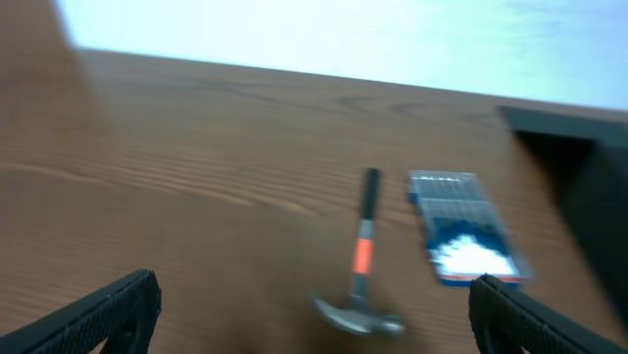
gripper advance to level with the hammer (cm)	8
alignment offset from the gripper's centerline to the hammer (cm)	right: 3, down: 11
